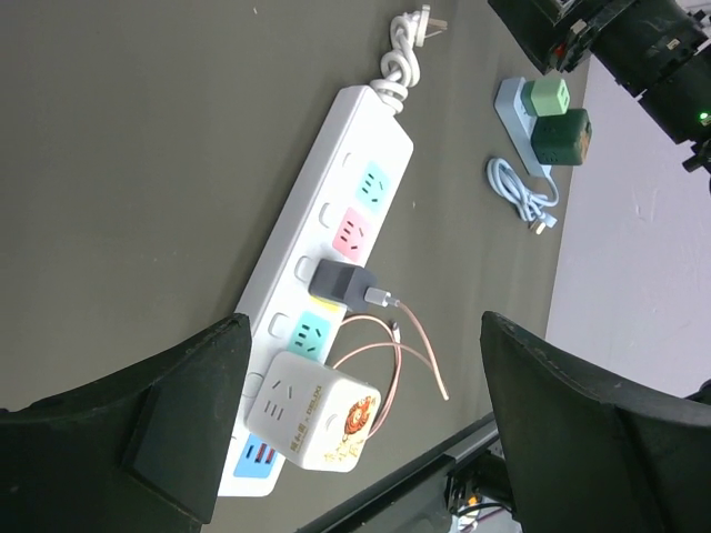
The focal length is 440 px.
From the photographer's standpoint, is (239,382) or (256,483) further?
(256,483)

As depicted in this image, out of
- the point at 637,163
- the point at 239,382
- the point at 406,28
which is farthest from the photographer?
the point at 637,163

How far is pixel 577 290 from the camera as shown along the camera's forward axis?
0.856m

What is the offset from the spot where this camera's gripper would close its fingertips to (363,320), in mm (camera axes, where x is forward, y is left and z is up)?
(255, -1, -30)

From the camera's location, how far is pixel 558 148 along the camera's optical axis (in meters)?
0.553

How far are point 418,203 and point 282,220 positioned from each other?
0.602 ft

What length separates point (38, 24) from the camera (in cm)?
19.3

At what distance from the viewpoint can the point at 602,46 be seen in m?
0.328

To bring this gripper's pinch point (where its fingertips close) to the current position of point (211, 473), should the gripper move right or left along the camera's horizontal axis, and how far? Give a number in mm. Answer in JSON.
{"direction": "left", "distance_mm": 40}

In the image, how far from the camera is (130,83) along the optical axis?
22.5 centimetres

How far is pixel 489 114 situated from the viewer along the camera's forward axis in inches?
20.88

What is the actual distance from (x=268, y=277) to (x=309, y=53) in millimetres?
163

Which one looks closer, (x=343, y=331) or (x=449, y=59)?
(x=343, y=331)

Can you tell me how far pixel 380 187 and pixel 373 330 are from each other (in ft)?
0.475

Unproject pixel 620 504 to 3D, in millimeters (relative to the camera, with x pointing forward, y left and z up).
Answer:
(67, -41, -37)

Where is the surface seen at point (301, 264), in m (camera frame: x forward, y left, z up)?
(0.294, 0.040, 0.002)

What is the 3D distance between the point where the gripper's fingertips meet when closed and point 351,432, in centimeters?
14.5

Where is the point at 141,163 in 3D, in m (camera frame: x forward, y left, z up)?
(0.235, 0.120, 0.057)

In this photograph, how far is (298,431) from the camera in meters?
0.248

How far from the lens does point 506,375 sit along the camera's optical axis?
120 mm

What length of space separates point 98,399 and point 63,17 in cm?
20.8

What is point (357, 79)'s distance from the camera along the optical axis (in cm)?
34.9

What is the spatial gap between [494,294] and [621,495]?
0.581 m

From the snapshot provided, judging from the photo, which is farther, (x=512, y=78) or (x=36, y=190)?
(x=512, y=78)

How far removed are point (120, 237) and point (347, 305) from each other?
139 millimetres

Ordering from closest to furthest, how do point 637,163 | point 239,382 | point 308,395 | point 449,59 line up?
point 239,382 < point 308,395 < point 449,59 < point 637,163

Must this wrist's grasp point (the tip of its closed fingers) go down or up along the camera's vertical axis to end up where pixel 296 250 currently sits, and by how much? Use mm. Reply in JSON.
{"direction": "up", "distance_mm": 30}
